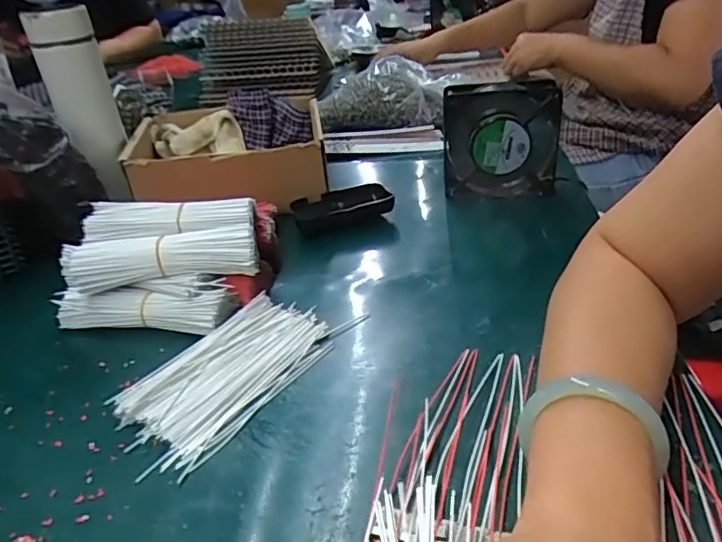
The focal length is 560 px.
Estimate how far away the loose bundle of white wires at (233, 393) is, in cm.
41.4
